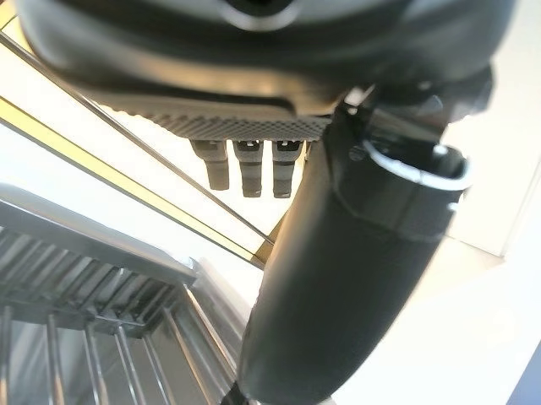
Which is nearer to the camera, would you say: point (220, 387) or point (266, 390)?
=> point (266, 390)
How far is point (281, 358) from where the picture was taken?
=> 7.9 centimetres
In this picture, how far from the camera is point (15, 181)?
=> 21.3 centimetres
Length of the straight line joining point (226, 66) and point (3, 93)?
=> 39.3 centimetres
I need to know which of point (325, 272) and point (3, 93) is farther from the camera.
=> point (3, 93)
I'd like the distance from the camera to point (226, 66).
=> 4.5 centimetres
